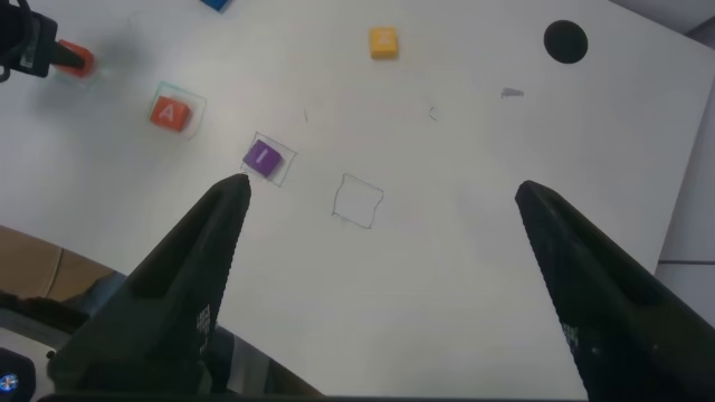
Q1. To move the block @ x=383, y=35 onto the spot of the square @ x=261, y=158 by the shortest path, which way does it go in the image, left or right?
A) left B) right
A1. A)

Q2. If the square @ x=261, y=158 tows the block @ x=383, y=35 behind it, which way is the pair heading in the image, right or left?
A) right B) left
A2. B)

